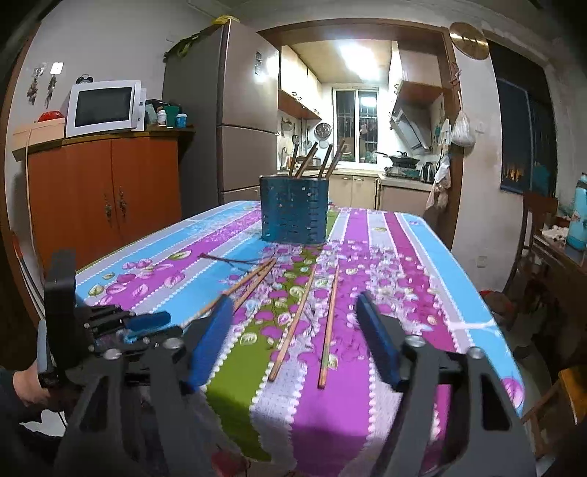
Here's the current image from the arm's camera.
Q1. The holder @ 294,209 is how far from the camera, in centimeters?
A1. 45.5 cm

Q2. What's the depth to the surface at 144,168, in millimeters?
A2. 849 mm

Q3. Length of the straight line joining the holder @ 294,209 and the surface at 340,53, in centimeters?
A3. 273.5 cm

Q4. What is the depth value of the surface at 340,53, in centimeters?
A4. 195.5 cm

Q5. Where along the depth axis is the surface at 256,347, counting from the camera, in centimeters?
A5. 21.3 cm

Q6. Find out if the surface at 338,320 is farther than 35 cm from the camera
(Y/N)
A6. N

